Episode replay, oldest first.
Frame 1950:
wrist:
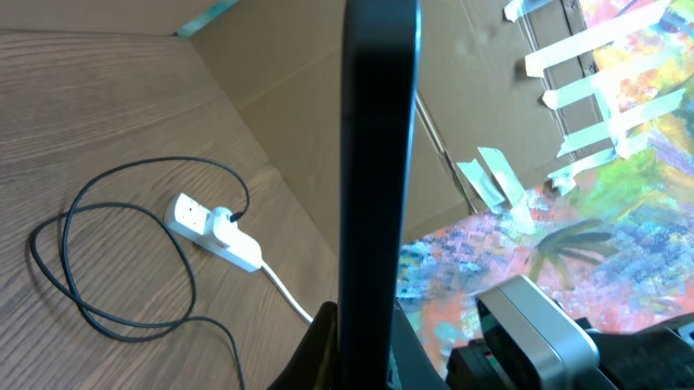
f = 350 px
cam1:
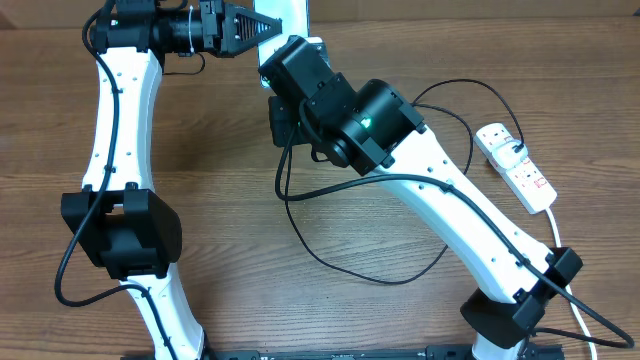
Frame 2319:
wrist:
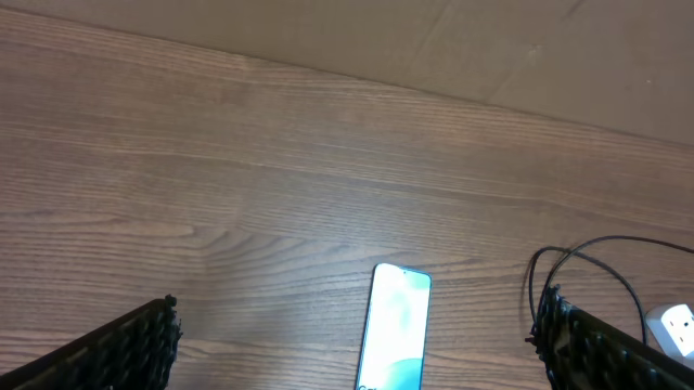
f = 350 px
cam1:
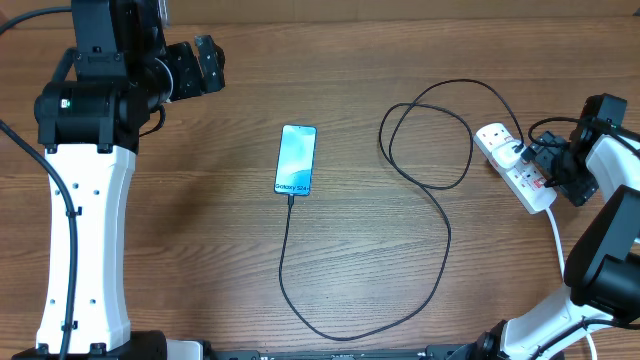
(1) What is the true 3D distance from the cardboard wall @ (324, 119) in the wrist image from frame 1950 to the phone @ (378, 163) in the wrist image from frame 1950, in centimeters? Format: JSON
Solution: {"estimate_cm": 93.1}
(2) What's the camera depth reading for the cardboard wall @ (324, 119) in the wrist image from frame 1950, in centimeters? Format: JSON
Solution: {"estimate_cm": 95.4}
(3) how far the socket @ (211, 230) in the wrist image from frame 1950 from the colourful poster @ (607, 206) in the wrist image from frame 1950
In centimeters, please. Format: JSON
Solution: {"estimate_cm": 109.1}
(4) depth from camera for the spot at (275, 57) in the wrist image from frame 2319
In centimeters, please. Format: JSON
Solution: {"estimate_cm": 50.5}
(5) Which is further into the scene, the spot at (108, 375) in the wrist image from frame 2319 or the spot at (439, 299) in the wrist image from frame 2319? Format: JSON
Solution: {"estimate": "spot at (439, 299) in the wrist image from frame 2319"}
